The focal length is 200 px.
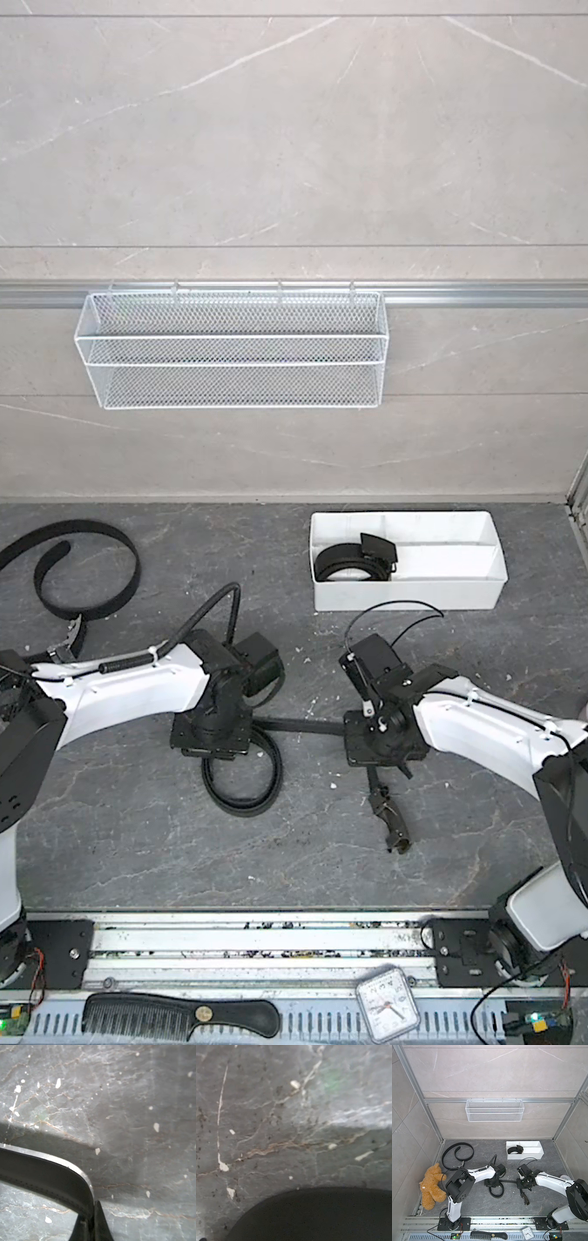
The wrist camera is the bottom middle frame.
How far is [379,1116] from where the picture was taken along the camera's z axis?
0.077 meters

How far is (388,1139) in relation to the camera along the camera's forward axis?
0.080 meters

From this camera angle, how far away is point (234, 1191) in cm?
8.0

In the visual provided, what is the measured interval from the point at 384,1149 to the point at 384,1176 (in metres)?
0.010

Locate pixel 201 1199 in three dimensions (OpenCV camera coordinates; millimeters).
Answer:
(-40, 24, 80)

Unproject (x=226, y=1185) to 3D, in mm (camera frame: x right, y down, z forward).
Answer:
(-28, 17, 79)

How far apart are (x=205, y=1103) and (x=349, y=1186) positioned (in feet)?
0.203

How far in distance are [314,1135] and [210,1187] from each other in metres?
0.046

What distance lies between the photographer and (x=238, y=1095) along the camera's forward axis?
67 millimetres

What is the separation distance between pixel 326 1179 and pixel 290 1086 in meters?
0.036

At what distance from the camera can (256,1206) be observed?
8.2 centimetres

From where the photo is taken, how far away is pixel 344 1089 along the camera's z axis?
0.071 m

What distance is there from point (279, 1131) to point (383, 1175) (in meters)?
0.041

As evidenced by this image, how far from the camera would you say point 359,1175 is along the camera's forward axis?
0.277 ft

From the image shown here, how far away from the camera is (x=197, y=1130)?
6.9 centimetres

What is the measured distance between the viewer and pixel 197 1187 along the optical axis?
7.8 centimetres

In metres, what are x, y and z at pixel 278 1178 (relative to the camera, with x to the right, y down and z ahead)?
(-0.007, 0.013, 0.081)
